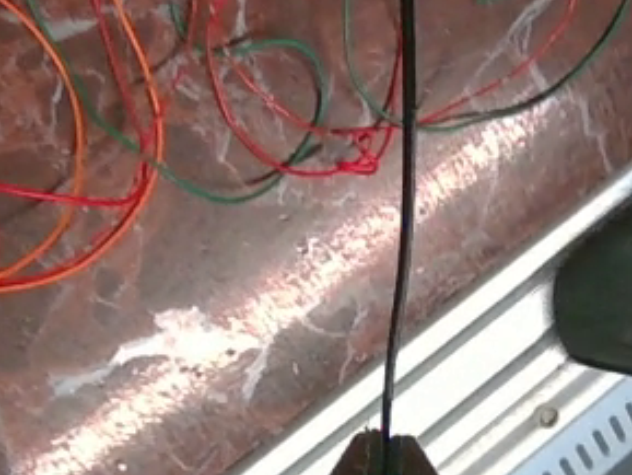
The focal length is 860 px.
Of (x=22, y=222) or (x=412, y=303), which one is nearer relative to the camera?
(x=22, y=222)

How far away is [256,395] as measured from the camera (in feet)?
1.152

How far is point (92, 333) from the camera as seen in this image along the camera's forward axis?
1.075 feet

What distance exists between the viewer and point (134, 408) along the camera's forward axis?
1.105ft

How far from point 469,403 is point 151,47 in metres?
0.201

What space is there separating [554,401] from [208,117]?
20.5cm

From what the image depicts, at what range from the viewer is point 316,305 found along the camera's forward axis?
0.352 metres

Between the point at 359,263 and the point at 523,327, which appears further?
the point at 523,327

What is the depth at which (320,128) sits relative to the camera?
340 millimetres

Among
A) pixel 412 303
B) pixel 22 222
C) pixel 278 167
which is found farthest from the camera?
pixel 412 303

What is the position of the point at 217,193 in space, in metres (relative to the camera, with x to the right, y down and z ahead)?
(-0.037, -0.016, 0.333)

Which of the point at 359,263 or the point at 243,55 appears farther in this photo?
the point at 359,263

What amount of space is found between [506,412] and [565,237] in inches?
3.34

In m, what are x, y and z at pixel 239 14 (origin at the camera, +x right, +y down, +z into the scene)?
(-0.027, -0.080, 0.324)

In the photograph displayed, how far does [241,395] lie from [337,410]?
4.3 centimetres

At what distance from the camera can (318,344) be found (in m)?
0.355

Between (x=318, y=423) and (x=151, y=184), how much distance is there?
0.121 meters

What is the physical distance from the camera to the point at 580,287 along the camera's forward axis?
104 millimetres

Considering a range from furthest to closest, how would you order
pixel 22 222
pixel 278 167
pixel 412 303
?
pixel 412 303, pixel 278 167, pixel 22 222

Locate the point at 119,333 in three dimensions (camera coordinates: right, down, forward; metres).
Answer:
(-0.074, 0.037, 0.330)

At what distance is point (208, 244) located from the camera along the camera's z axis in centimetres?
33.5

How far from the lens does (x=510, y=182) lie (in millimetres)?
369
